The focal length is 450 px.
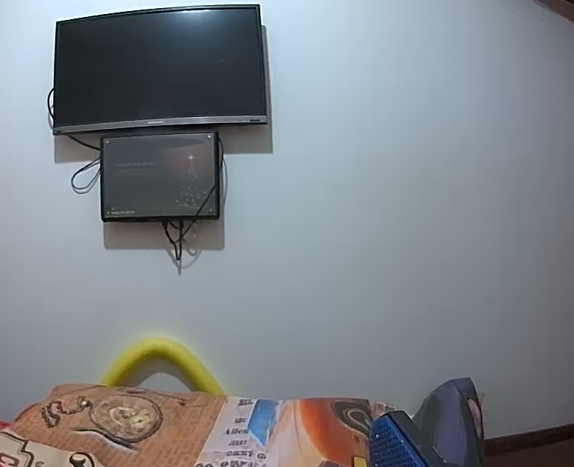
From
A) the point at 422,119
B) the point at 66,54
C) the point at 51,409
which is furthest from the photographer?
the point at 422,119

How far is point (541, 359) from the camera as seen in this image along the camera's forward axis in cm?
170.0

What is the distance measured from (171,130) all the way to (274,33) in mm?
520

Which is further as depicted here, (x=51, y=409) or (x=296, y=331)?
(x=296, y=331)

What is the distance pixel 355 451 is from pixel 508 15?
1838 millimetres

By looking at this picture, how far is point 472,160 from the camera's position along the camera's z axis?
1.626 meters

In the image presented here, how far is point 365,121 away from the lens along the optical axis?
5.154 ft

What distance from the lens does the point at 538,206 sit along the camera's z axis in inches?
65.68

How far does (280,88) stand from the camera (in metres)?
1.534

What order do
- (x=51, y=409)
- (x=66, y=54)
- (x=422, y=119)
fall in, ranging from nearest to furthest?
(x=51, y=409) < (x=66, y=54) < (x=422, y=119)

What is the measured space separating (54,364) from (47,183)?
0.665m

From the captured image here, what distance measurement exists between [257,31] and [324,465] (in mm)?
1330

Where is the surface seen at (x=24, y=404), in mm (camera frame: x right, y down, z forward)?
(-980, 644, 1434)

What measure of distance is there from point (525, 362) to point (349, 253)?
0.933m

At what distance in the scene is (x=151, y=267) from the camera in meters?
1.493

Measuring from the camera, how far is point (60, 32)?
136.1 cm

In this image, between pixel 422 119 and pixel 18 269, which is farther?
pixel 422 119

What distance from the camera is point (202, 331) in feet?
4.982

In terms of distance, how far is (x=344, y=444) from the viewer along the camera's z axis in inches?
26.95

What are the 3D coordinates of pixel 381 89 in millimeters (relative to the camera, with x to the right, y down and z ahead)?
(359, -518, 1578)

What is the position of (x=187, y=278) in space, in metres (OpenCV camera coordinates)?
(-0.336, 0.152, 1.509)

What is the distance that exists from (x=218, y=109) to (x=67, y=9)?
0.729m

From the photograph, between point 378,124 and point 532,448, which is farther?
point 532,448
